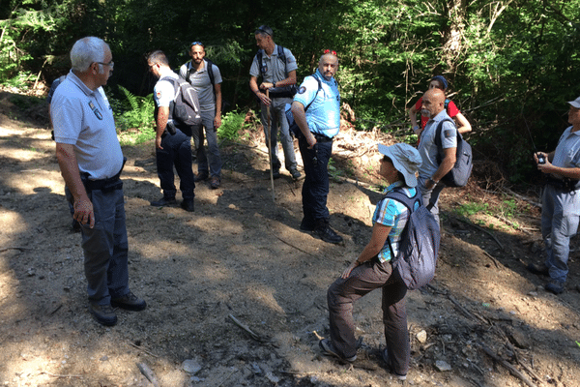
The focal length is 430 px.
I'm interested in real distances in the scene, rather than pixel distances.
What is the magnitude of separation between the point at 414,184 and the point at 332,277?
230cm

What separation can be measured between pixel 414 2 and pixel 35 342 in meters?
11.1

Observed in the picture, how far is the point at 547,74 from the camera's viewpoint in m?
8.37

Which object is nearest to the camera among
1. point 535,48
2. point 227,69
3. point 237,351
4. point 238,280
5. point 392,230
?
point 392,230

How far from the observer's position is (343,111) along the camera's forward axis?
11.0 metres

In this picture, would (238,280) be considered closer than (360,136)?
Yes

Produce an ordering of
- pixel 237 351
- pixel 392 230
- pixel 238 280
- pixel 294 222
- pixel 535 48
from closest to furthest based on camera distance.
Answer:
pixel 392 230
pixel 237 351
pixel 238 280
pixel 294 222
pixel 535 48

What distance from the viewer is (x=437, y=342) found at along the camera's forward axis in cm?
393

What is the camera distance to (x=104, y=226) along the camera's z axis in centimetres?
340

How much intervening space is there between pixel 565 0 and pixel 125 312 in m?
10.0

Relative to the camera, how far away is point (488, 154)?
30.3 feet

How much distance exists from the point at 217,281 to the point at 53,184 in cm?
406

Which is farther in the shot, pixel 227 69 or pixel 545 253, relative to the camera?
pixel 227 69

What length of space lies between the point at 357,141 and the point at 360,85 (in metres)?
3.22

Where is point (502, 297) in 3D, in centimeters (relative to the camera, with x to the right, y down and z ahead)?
(253, 124, 508)

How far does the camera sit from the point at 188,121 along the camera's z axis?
589 cm

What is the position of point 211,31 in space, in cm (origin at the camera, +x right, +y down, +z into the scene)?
(-192, -395, 1041)

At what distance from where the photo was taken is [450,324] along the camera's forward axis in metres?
4.21

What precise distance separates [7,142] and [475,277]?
9545mm

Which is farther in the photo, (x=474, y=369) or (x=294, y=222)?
(x=294, y=222)

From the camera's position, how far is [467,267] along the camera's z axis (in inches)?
227

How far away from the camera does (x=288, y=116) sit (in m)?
5.27

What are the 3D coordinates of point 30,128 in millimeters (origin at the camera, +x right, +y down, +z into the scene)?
(-6784, -1706, 11148)
